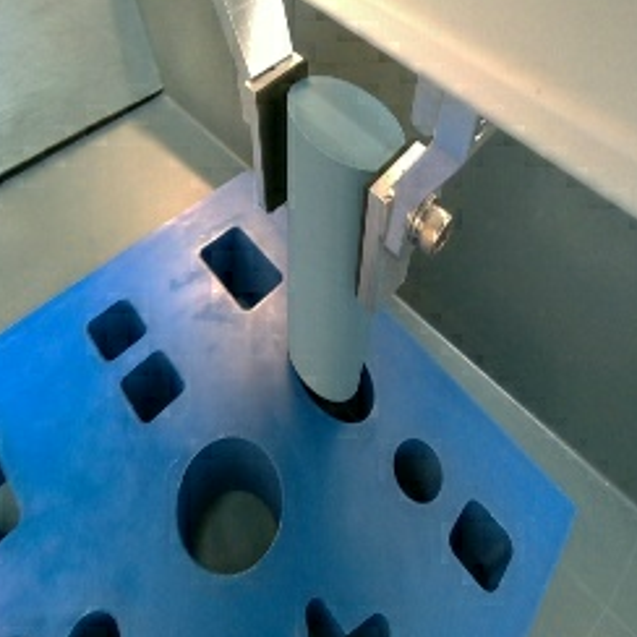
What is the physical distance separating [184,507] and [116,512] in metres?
0.03

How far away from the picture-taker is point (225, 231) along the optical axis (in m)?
0.24

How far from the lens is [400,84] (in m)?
0.25

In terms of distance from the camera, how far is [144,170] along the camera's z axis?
327 mm

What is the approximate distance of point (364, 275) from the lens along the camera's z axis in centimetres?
13.2

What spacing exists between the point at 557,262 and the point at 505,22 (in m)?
0.19

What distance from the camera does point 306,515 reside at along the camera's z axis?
6.60 inches

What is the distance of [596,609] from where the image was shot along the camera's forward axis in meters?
0.21

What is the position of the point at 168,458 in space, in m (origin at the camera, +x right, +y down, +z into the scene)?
(-0.064, 0.045, 0.172)

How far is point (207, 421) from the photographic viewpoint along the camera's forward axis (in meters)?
0.18

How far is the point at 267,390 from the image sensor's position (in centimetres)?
19.2

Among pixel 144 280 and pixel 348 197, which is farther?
pixel 144 280

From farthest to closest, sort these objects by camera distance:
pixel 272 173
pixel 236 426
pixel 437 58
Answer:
pixel 236 426 > pixel 272 173 > pixel 437 58

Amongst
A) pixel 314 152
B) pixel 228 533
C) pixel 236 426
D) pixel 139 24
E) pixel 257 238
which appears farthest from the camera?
pixel 139 24

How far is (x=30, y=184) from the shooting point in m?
0.31

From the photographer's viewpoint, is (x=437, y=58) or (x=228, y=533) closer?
(x=437, y=58)

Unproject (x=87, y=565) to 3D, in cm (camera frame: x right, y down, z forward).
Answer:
(-8.6, 6.9, 14.9)

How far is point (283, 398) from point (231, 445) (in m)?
0.03

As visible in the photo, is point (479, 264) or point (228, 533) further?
point (479, 264)

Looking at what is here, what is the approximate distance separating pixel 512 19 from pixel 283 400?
149mm

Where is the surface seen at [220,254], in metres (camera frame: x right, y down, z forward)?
(-0.059, -0.029, 0.243)

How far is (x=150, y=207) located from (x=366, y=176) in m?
0.24

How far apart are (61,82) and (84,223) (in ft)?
0.35
